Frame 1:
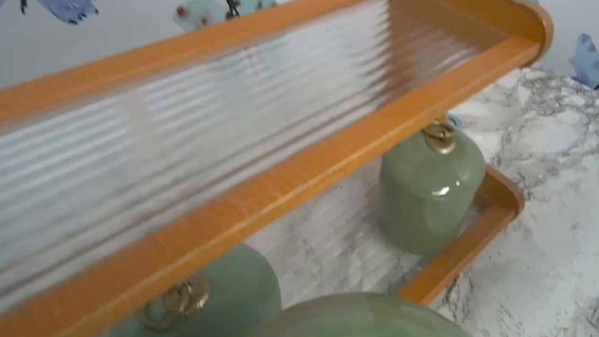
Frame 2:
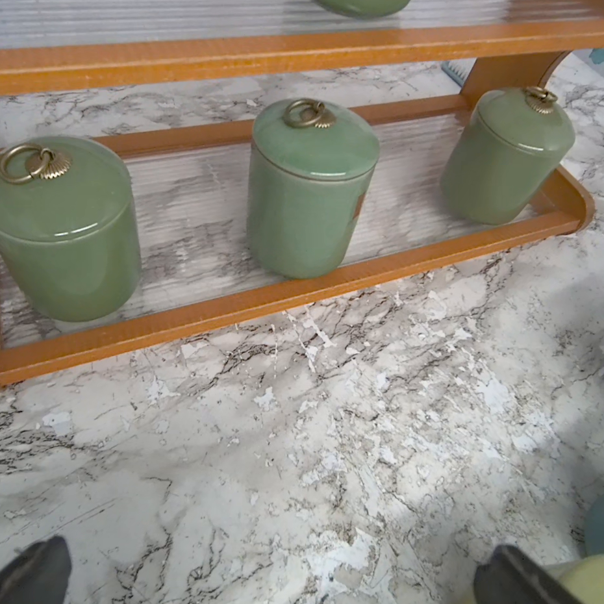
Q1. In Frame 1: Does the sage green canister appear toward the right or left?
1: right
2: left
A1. 1

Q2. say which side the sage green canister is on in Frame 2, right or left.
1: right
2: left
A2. 1

